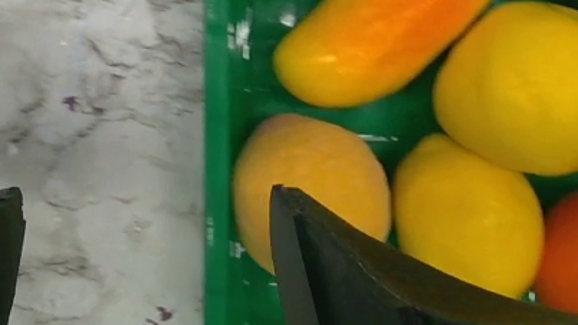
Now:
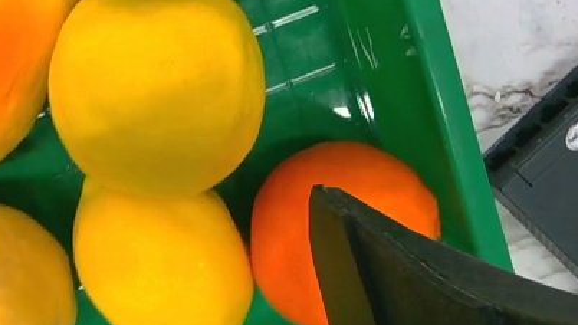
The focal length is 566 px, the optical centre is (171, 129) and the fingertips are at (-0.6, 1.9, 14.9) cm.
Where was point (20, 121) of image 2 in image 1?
[413, 73]
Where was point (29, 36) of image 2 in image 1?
[462, 14]
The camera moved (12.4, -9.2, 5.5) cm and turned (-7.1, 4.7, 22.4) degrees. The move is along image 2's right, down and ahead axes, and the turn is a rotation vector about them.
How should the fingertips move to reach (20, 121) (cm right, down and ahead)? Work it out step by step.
Same point in image 1: (413, 73)
Lens distortion: small
With the camera's turn undone = (413, 73) rotated by (7.1, -4.7, -22.4) degrees = (314, -75)
Shift in x = 314 - 20 = 294 px
Pixels from centre = 314 - 171 = 143 px
Depth = (focal length * move right - pixels from centre * move ahead) / shift = (566 * 12.4 - 143 * 5.5) / 294 = (7018.4 - 786.5) / 294 = 6231.9 / 294 = 21.2 cm
Right of the camera = (x - centre x) * depth / focal length = (20 - 171) * 21.2 / 566 = -5.7 cm
Down from the camera = (y - centre y) * depth / focal length = (121 - 129) * 21.2 / 566 = -0.3 cm
Offset = (right, down, depth) - fingertips = (-5.7, -0.3, 21.2) - (-0.6, 1.9, 14.9) = (-5.1, -2.2, 6.3) cm
Between the fingers? no
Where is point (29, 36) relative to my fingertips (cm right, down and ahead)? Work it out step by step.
Same point in image 1: (462, 14)
Lens distortion: small
With the camera's turn undone = (462, 14) rotated by (7.1, -4.7, -22.4) degrees = (339, -150)
Shift in x = 339 - 29 = 310 px
Pixels from centre = 339 - 171 = 168 px
Depth = (focal length * move right - pixels from centre * move ahead) / shift = (566 * 12.4 - 168 * 5.5) / 310 = (7018.4 - 924) / 310 = 6094.4 / 310 = 19.7 cm
Right of the camera = (x - centre x) * depth / focal length = (29 - 171) * 19.7 / 566 = -4.9 cm
Down from the camera = (y - centre y) * depth / focal length = (36 - 129) * 19.7 / 566 = -3.2 cm
Offset = (right, down, depth) - fingertips = (-4.9, -3.2, 19.7) - (-0.6, 1.9, 14.9) = (-4.3, -5.1, 4.8) cm
Between the fingers? no
